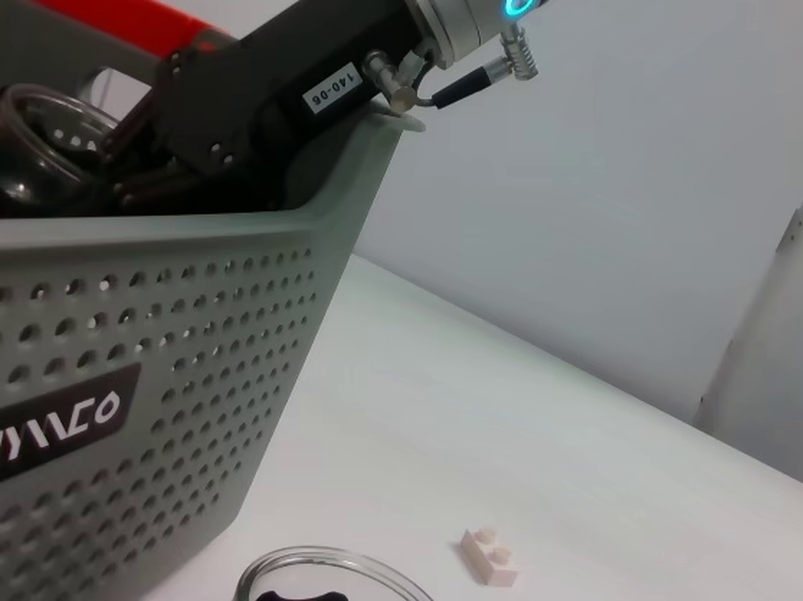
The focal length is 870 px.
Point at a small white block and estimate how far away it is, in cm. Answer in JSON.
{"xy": [487, 557], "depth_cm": 42.7}
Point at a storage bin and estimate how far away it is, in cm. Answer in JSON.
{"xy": [160, 386], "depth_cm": 24.9}
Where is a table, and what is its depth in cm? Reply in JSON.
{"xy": [619, 485], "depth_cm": 60.4}
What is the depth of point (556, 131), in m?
0.85
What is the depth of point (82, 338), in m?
0.21
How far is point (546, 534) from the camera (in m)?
0.49
